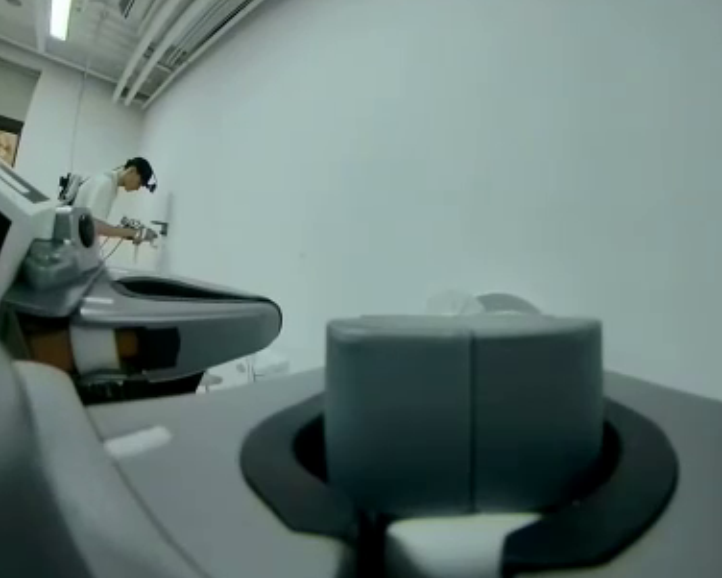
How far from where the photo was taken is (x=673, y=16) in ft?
0.677

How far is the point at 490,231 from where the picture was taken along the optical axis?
593mm

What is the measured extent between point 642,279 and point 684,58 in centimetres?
53.9

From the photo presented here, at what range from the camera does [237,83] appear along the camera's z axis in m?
1.409

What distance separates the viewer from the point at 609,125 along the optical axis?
38.5cm

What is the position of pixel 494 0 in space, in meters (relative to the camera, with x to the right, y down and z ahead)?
(0.315, -0.806, 0.498)

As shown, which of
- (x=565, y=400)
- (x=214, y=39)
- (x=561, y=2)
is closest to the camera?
(x=565, y=400)

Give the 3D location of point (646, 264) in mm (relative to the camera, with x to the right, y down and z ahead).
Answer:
(540, -17, 386)

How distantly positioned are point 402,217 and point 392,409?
71.1cm

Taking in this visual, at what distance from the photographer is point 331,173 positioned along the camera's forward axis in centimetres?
91.0

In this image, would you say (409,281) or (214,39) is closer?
(409,281)

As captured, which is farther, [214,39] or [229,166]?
[214,39]

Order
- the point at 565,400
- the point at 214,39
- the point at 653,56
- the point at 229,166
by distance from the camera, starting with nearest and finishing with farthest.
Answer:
the point at 565,400 → the point at 653,56 → the point at 229,166 → the point at 214,39

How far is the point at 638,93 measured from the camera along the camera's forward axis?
1.068ft

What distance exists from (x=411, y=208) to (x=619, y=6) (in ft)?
2.564

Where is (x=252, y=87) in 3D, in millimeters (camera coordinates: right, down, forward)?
(-621, -962, 1290)

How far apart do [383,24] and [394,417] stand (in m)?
1.150

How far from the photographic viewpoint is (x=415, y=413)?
0.072 meters

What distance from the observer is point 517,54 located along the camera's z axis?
0.487 meters

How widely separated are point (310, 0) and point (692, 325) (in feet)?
6.221

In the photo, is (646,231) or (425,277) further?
(425,277)

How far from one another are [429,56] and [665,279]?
84.8cm

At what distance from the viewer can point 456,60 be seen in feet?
1.962
